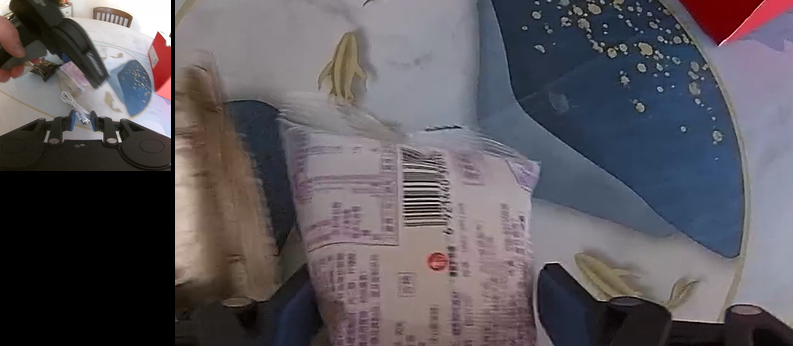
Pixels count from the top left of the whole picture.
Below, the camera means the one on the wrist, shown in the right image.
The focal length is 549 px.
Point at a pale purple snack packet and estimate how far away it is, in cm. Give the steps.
Position in the image: (420, 250)
Edges: (310, 275), (532, 271)
Size in the image = √((532 - 310)² + (275 - 271)²) = 222 px
Real size ≈ 5.5 cm
Depth = focal length × real size / size in the image = 549 × 5.5 / 222 = 13.6 cm
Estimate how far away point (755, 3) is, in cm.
20.3
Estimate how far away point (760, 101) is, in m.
0.23
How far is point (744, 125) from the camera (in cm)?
22.2
